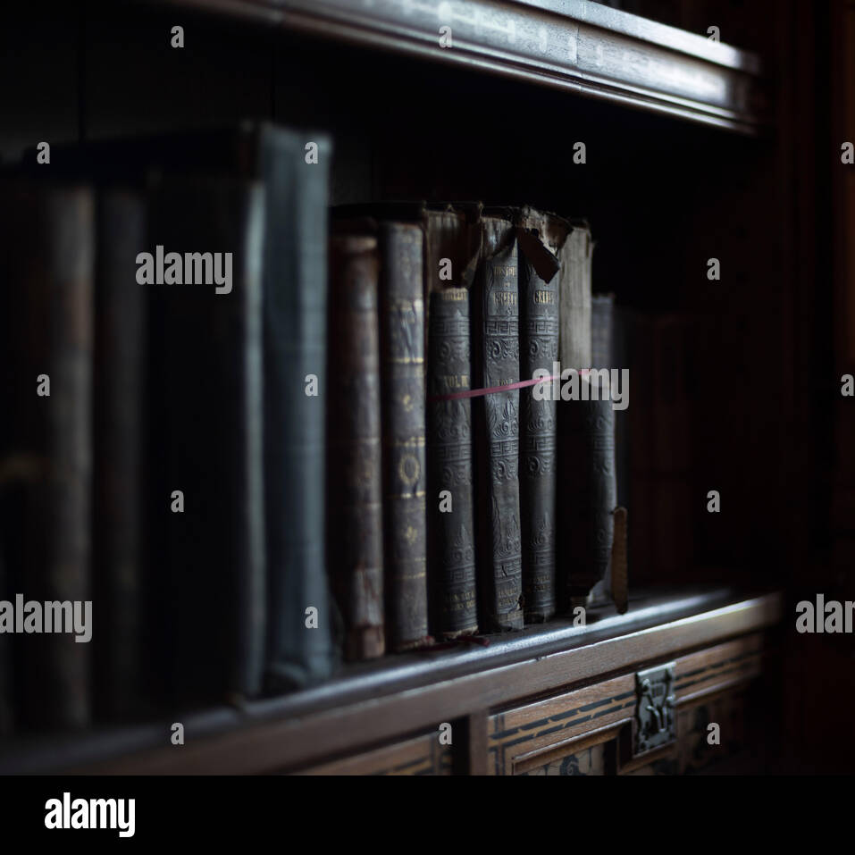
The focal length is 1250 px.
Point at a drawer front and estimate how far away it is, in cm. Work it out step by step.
Location: (616, 719)
Edge pixels: (488, 757), (758, 675)
Apparent span = √((758 − 488)² + (757 − 675)²) = 282 px
True span ≈ 18.2 cm
Distance from the camera = focal length × true span ÷ apparent span = 1250 × 18.2 ÷ 282 = 80.7 cm
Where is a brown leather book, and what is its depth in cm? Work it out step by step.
Location: (355, 448)
Edge pixels: (351, 235), (358, 660)
Apparent span = √((358 − 351)² + (660 − 235)²) = 425 px
True span ≈ 23.6 cm
Distance from the camera = focal length × true span ÷ apparent span = 1250 × 23.6 ÷ 425 = 69.4 cm
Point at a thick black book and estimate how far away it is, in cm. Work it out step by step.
Location: (281, 355)
Edge pixels: (230, 131), (328, 675)
Apparent span = √((328 − 230)² + (675 − 131)²) = 553 px
True span ≈ 29.0 cm
Distance from the camera = focal length × true span ÷ apparent span = 1250 × 29.0 ÷ 553 = 65.6 cm
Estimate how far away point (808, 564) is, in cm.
92.3
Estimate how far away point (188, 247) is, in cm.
62.5
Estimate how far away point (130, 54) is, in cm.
77.5
